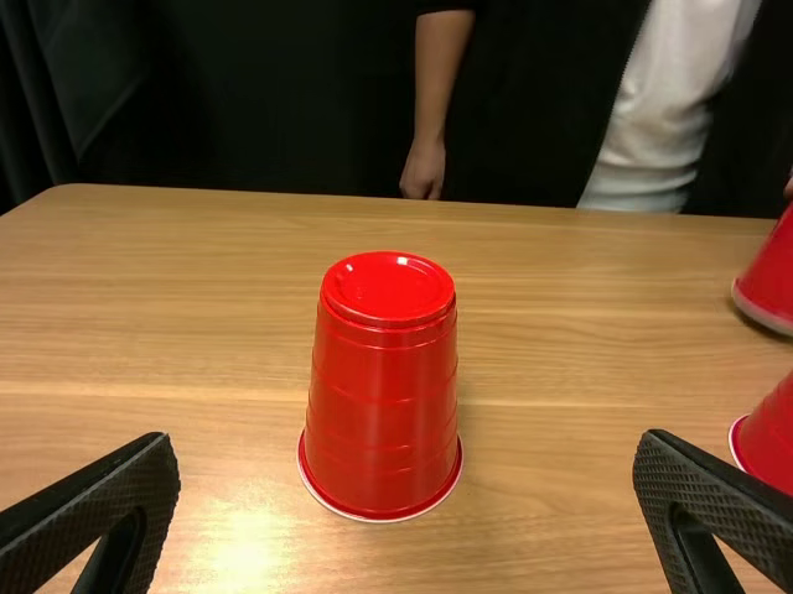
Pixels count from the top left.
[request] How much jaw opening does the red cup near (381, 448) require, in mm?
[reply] 69 mm
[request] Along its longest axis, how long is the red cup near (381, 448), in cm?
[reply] 13.7 cm
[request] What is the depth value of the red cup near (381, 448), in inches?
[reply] 8.9 in
